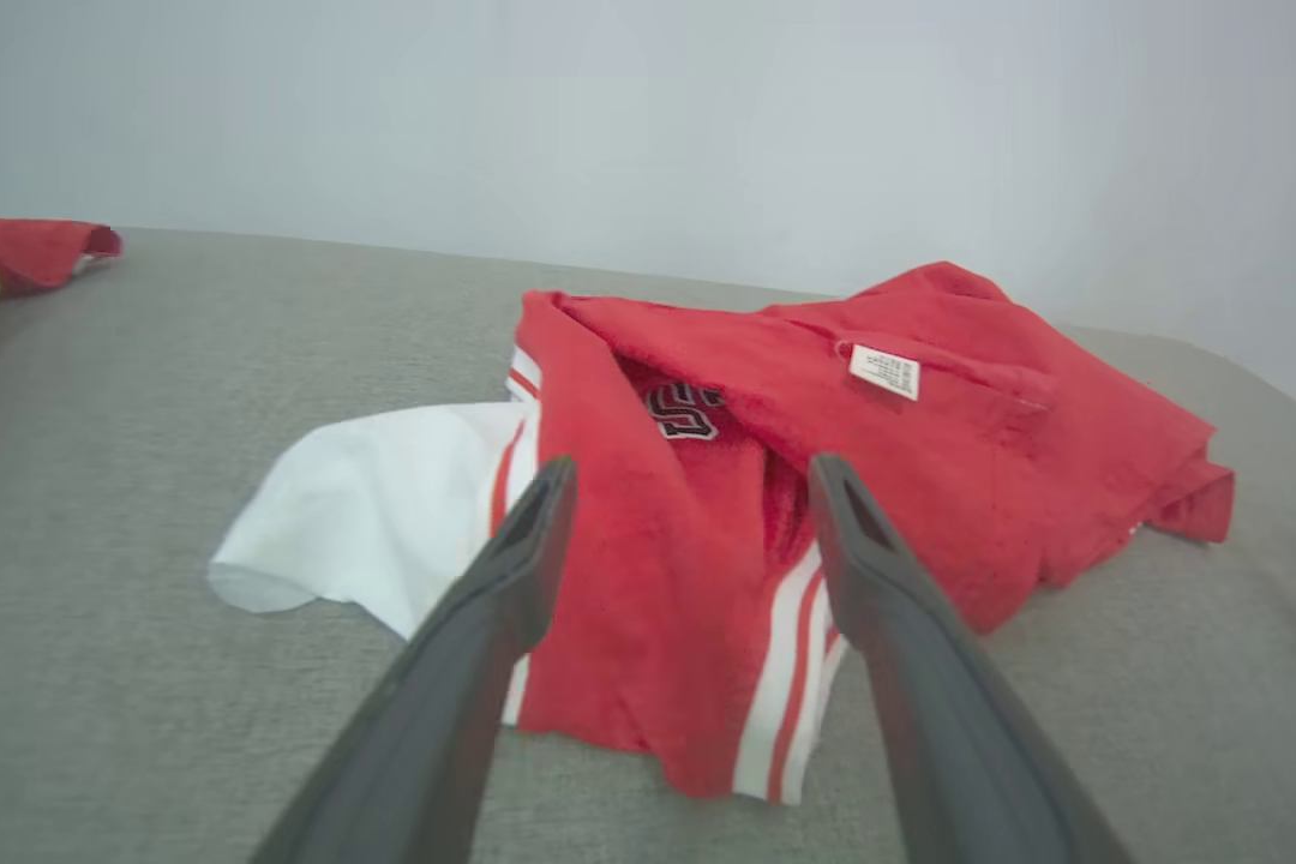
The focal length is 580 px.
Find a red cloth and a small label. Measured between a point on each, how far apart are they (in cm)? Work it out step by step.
Red cloth: at (1041, 454), depth ≈ 22.9 cm
Small label: at (886, 370), depth ≈ 22.4 cm
Offset across the image ≈ 7.1 cm
Depth offset = 22.9 - 22.4 = 0.5 cm
Straight-line distance = √(offset across the image² + depth offset²) = √(7.1² + 0.5²) = 7.1 cm
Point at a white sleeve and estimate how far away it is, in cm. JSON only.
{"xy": [358, 529], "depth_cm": 16.5}
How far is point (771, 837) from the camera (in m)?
0.150
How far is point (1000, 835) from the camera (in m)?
0.053
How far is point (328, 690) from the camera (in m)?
0.155
